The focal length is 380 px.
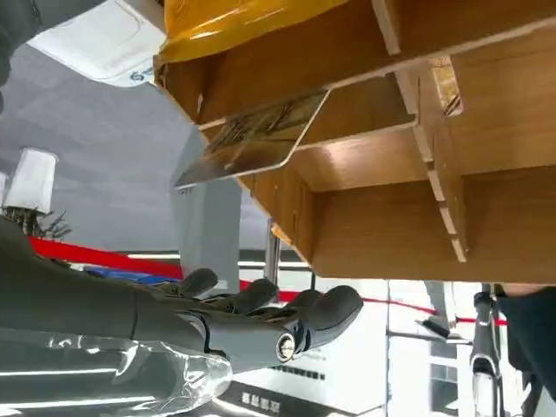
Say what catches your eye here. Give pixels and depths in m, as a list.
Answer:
- card (258,140): 0.144 m

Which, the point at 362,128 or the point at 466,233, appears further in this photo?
the point at 466,233

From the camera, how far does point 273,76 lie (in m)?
0.17

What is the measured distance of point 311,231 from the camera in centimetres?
27.1

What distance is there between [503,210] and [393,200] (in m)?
0.06

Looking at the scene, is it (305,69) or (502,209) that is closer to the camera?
(305,69)

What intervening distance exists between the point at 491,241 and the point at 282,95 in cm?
14.2

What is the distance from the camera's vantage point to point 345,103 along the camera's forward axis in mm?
167

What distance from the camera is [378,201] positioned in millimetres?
253

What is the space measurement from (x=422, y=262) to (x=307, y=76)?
0.14m

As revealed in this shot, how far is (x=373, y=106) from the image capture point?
159 millimetres

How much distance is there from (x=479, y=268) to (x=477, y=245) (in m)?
0.01

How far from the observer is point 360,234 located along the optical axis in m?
0.25

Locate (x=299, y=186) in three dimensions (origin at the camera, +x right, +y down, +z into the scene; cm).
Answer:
(1.4, -1.5, 26.1)

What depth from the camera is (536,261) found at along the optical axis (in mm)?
201

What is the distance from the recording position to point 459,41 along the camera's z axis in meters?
0.12

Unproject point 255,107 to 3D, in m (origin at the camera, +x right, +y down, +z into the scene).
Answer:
(-0.010, -0.045, 0.166)
